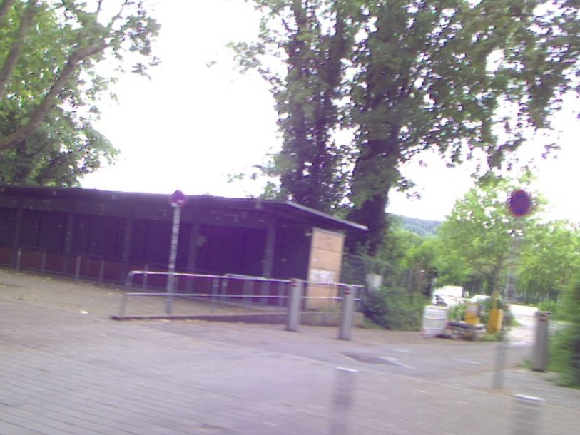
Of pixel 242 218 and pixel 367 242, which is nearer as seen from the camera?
pixel 242 218

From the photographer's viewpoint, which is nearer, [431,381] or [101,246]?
[431,381]

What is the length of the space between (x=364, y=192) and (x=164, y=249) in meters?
8.44

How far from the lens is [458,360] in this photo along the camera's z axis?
1576 cm

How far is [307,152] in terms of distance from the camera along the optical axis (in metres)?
31.1

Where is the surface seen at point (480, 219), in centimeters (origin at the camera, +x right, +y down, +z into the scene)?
(1306, 23, 4954)

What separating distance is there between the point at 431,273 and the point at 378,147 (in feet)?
23.1

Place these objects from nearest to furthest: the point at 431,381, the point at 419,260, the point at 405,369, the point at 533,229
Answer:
the point at 431,381 → the point at 405,369 → the point at 419,260 → the point at 533,229

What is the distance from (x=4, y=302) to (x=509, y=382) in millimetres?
10590

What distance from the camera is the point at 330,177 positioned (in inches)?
1280

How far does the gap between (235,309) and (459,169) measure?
17.5 metres

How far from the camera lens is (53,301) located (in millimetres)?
16704

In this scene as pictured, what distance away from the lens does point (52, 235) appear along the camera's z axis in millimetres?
29113

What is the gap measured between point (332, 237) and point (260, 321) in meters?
6.40

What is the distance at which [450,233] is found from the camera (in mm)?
51500

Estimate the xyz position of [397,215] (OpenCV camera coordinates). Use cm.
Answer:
(513, -3, 3446)

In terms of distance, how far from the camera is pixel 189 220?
946 inches

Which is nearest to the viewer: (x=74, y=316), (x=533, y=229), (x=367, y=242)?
(x=74, y=316)

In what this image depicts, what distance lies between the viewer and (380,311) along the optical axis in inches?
1045

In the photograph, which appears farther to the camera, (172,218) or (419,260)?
(419,260)

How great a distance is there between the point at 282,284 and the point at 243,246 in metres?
4.80

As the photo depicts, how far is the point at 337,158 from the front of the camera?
32.4m

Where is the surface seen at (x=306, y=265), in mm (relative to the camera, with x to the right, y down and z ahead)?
(530, 1549, 23282)
